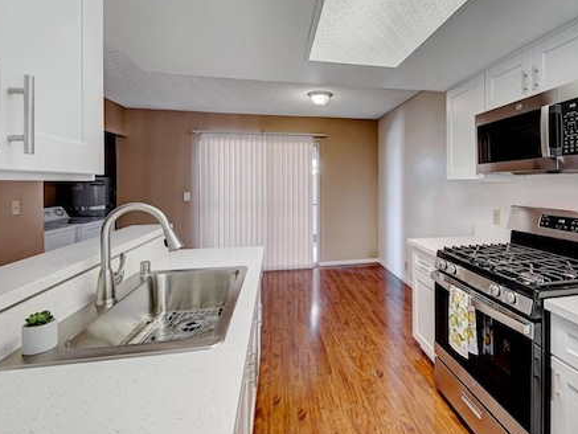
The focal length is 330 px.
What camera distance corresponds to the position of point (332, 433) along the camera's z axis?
1.85 m

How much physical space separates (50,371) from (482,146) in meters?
2.22

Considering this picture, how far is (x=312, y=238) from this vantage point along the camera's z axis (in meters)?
5.10

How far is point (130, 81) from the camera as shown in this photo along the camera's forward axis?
354 centimetres

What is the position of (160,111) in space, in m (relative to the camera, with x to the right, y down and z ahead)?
(-1.72, -1.48, 4.87)

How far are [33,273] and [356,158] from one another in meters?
4.38

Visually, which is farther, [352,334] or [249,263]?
[352,334]

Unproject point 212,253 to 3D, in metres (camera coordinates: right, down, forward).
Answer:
(-0.47, 0.22, 2.28)

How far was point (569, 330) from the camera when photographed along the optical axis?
113 centimetres

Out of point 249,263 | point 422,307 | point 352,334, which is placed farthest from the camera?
point 352,334

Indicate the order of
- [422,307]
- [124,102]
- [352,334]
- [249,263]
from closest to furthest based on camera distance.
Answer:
1. [249,263]
2. [422,307]
3. [352,334]
4. [124,102]

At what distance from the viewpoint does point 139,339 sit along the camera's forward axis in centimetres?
150

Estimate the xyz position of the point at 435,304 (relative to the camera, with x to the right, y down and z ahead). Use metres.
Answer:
(0.96, 0.56, 2.06)

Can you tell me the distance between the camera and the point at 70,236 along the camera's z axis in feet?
14.8

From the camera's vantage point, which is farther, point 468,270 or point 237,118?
point 237,118

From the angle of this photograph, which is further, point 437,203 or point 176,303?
point 437,203

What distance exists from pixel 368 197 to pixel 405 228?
1.16m

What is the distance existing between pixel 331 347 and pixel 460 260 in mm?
1420

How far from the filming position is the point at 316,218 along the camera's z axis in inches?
201

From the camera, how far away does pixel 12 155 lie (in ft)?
2.17

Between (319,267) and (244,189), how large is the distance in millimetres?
1610

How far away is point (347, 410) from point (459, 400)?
0.64 m

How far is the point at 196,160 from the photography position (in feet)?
16.0
